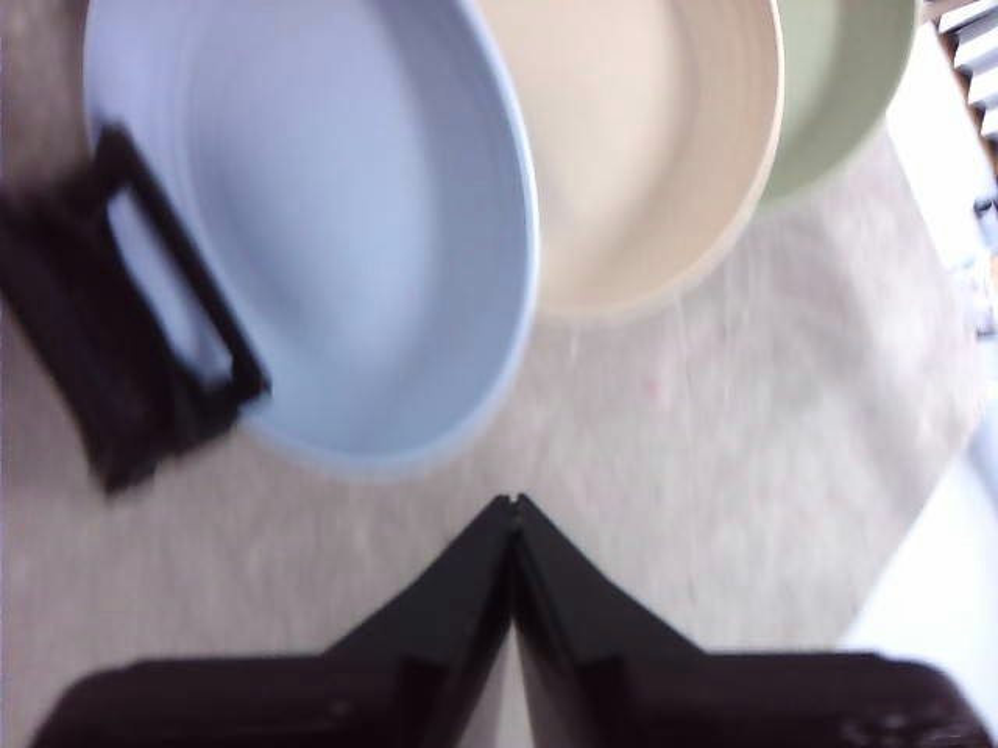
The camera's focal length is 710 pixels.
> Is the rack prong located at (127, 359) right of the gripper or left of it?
left
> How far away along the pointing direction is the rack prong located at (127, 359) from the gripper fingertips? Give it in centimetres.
roughly 15 cm
